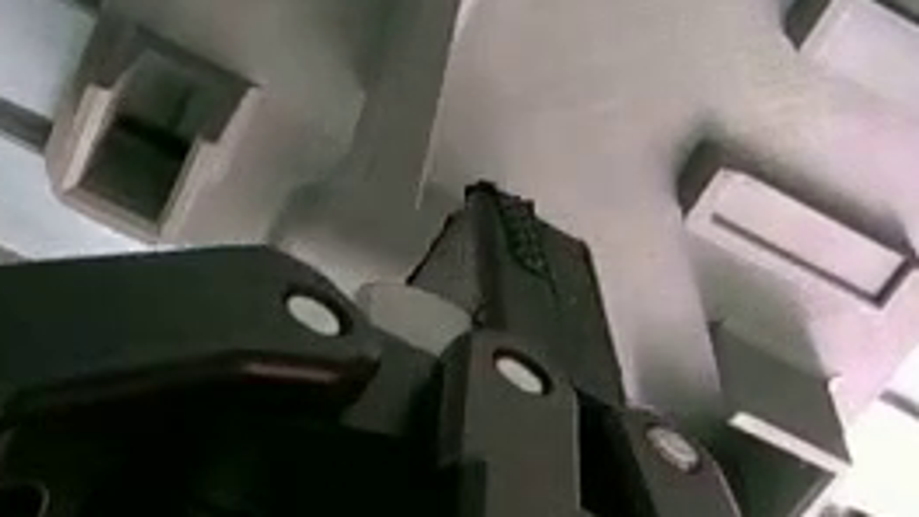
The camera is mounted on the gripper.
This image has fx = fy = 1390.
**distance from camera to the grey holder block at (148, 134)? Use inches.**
13in

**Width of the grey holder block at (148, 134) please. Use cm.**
3cm

